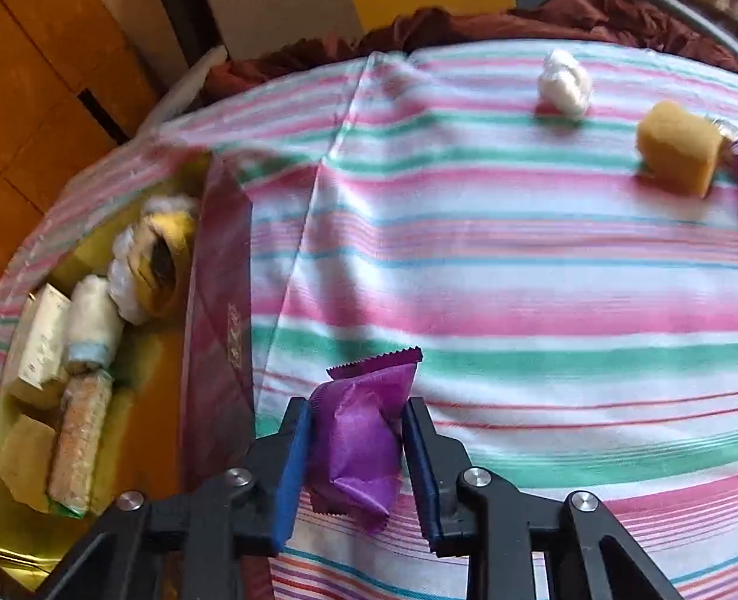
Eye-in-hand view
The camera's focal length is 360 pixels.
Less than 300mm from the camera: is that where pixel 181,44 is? No
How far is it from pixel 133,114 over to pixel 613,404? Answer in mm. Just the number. 1434
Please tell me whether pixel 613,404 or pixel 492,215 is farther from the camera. pixel 492,215
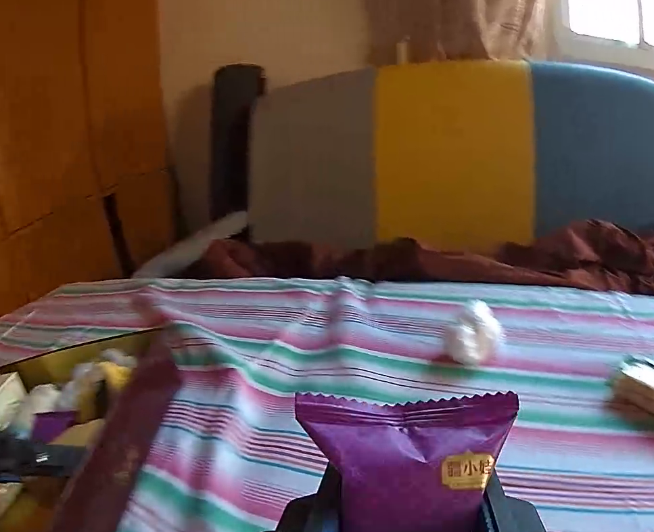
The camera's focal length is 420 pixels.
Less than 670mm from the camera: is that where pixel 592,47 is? No
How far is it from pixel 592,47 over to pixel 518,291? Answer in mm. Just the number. 1089
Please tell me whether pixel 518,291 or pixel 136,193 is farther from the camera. pixel 136,193
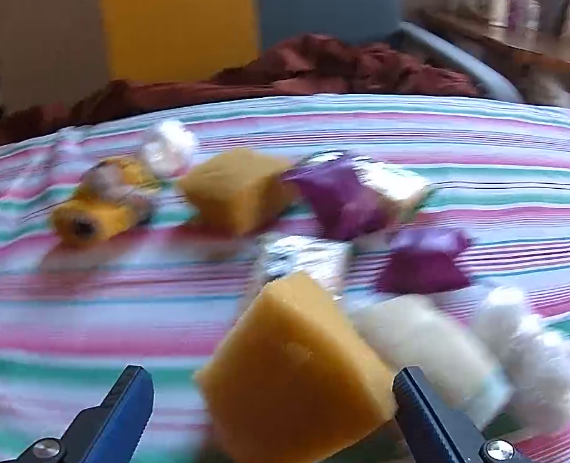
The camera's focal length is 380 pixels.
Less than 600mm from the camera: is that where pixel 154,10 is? No
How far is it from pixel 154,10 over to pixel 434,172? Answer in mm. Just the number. 823
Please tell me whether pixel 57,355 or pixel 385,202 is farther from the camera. pixel 385,202
